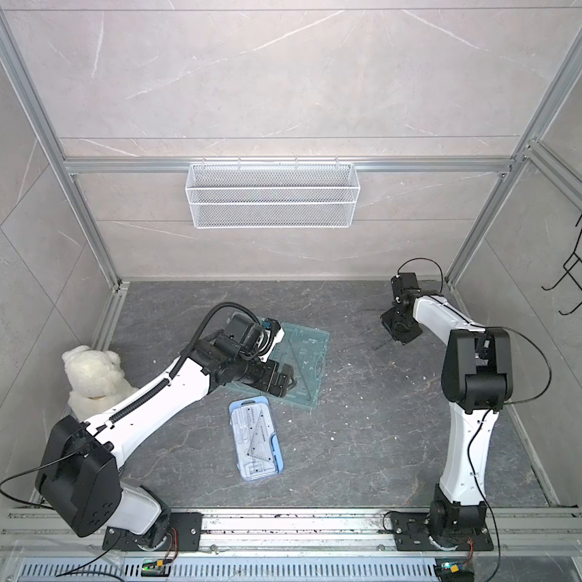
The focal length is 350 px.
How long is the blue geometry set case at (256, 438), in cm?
20.1
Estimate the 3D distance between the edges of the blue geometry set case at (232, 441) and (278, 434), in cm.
11.4
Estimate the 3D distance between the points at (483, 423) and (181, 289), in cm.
93.5
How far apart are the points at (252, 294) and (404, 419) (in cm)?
59.3
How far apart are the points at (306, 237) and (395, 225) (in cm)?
27.5
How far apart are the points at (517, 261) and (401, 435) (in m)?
0.57
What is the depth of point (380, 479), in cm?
82.1
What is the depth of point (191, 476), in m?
0.83
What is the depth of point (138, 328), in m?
1.11
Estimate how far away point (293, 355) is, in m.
1.03
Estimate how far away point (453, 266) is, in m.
1.22
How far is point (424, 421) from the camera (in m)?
0.91
